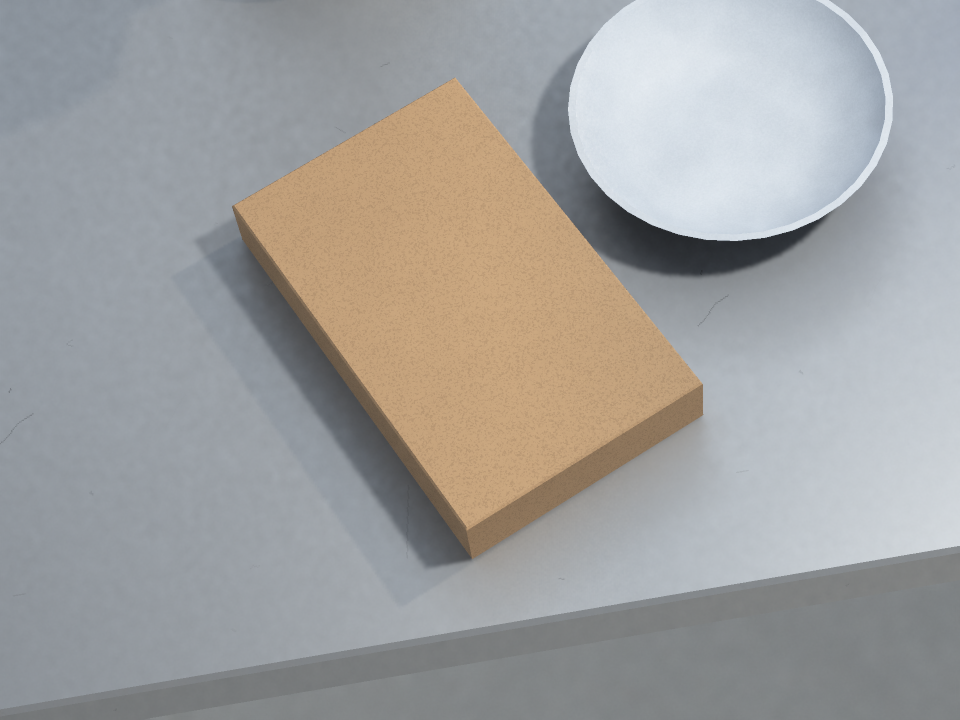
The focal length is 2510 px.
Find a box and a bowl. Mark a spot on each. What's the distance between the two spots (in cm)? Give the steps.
Box: pixel (468, 315), depth: about 97.8 cm
Bowl: pixel (730, 113), depth: about 104.1 cm
Difference across the image: about 13.8 cm
Depth difference = 104.1 - 97.8 = 6.3 cm
Straight-line distance = sqrt(difference across the image^2 + depth difference^2) = sqrt(13.8^2 + 6.3^2) = 15.2 cm
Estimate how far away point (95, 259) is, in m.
1.037
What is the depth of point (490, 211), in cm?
100.0
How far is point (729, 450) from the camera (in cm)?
97.0
